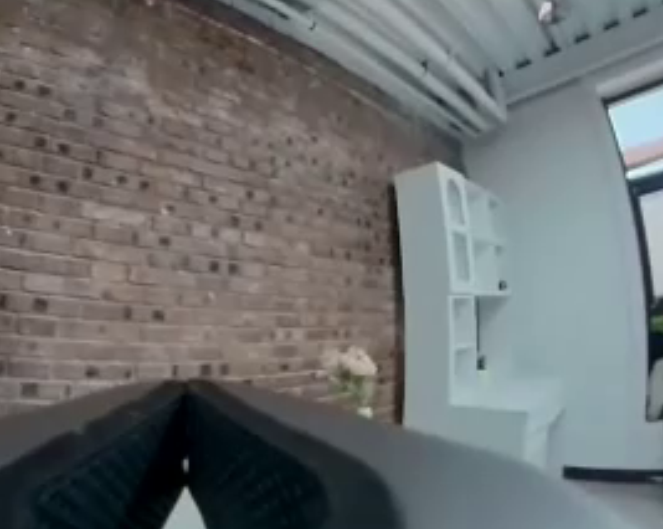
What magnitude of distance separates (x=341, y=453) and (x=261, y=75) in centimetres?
169.9

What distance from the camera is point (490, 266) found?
8.058 feet

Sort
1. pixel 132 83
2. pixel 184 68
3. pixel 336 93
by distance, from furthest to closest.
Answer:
pixel 336 93
pixel 184 68
pixel 132 83

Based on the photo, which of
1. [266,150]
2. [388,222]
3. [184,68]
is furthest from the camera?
[388,222]

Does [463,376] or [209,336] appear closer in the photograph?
[209,336]

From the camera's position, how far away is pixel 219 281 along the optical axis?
126.5 cm

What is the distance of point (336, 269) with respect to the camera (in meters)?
1.75

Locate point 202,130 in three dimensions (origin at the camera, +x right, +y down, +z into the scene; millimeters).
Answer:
(-452, -487, 1249)

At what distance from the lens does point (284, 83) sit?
162.1cm

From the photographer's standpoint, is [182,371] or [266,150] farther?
[266,150]

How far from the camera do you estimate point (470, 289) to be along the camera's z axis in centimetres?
205.1

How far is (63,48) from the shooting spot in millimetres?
838

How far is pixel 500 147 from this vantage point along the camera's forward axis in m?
2.91

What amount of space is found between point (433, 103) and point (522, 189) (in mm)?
920

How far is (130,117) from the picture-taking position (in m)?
1.03

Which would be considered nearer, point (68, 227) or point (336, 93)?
point (68, 227)

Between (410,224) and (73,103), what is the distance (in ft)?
5.52

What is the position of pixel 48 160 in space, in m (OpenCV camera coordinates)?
(-0.781, -0.276, 0.817)

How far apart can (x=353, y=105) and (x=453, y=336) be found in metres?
1.29

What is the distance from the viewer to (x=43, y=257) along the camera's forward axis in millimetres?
810

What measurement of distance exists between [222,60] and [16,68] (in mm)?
835

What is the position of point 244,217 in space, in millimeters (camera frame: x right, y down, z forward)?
(-315, -171, 1368)

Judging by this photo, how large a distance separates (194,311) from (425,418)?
4.283 ft
